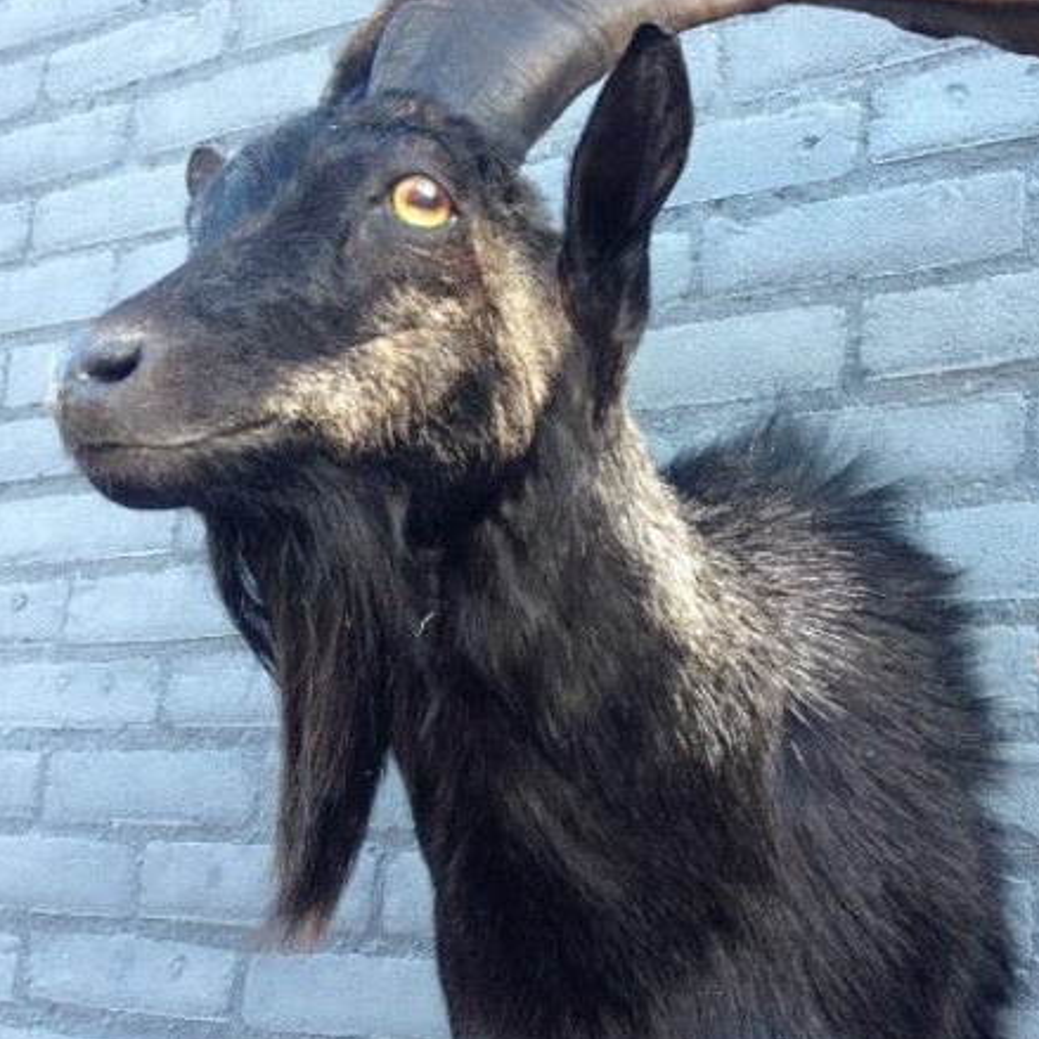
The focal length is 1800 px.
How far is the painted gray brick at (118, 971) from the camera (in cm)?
224.8
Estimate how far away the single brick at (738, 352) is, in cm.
206.1
